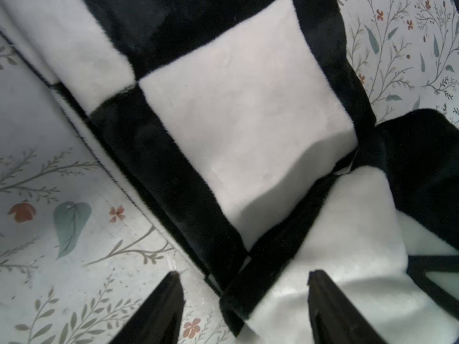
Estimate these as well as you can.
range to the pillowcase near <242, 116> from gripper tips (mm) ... 116
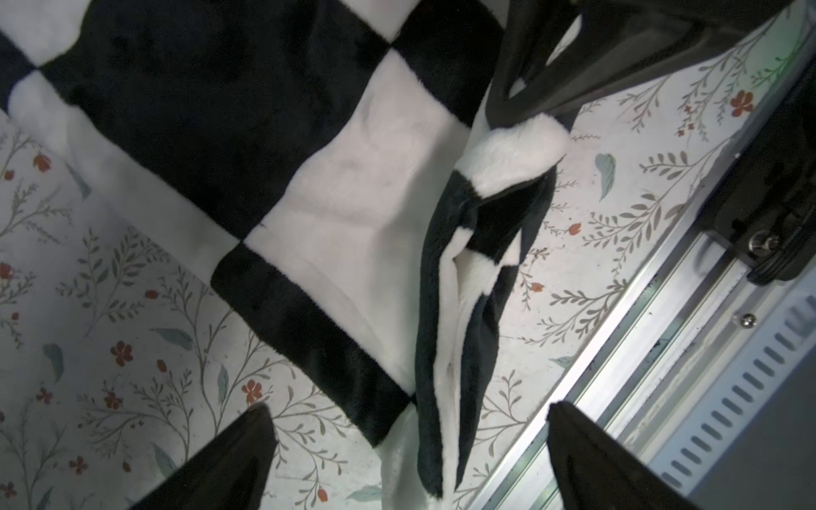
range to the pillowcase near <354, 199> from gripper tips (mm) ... 125
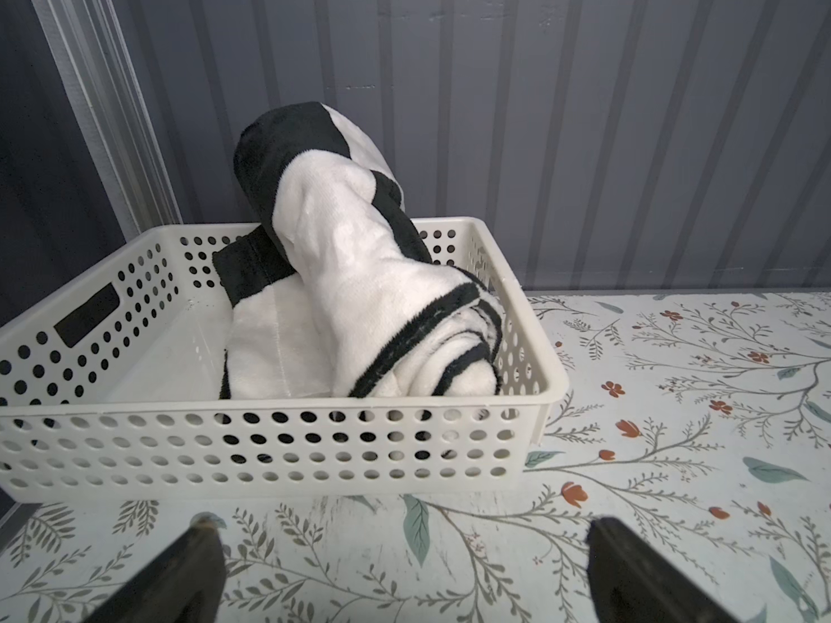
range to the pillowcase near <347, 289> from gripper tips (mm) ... 115
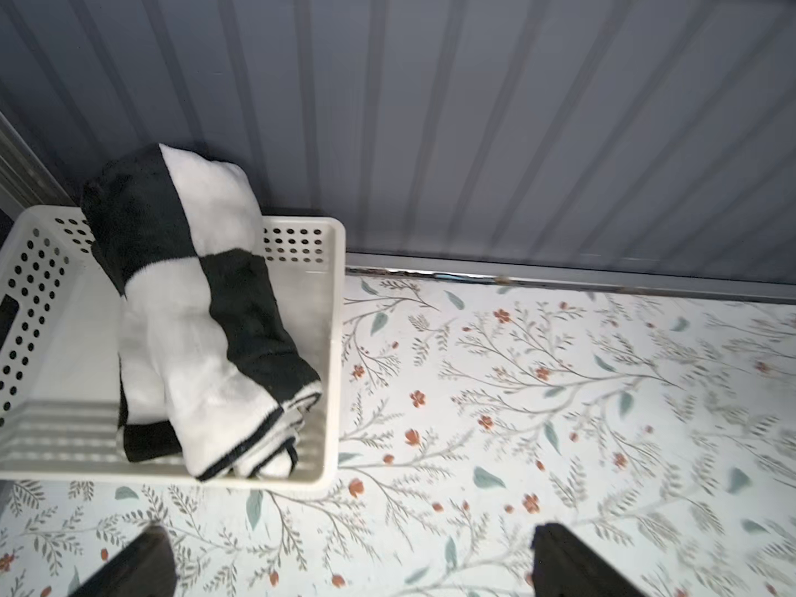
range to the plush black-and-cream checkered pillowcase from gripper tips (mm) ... 218
